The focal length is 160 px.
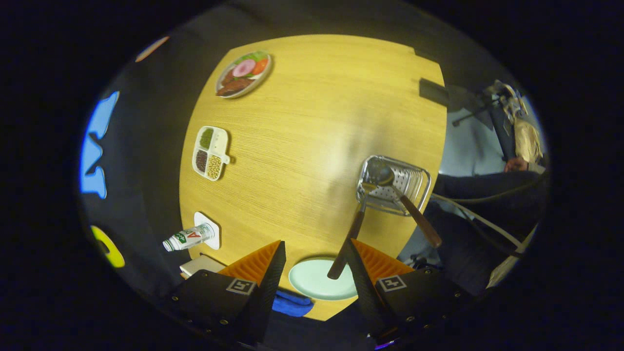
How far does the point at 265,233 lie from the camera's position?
0.345m

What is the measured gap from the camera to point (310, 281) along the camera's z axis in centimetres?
31.5

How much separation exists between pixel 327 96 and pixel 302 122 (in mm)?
89

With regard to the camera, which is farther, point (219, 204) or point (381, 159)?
point (219, 204)

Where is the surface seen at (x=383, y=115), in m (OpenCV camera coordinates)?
(0.134, -0.142, 0.269)

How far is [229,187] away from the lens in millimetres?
367

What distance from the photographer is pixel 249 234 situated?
1.170ft

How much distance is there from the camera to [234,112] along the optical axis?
1.183 ft

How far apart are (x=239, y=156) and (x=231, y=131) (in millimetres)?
90

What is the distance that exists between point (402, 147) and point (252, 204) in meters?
0.358

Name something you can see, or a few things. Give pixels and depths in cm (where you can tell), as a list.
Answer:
- pale green plate (312, 282): 31.4 cm
- spoon (404, 197)
- fork (356, 228)

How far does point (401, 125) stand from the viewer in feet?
0.857

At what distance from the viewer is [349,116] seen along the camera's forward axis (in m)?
0.289

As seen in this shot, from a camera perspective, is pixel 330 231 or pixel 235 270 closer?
pixel 235 270

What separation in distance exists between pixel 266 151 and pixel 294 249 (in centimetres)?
26.7

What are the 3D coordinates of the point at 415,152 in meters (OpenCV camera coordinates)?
(0.191, -0.057, 0.257)

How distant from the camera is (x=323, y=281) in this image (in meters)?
0.309

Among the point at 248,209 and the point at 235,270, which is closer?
the point at 235,270
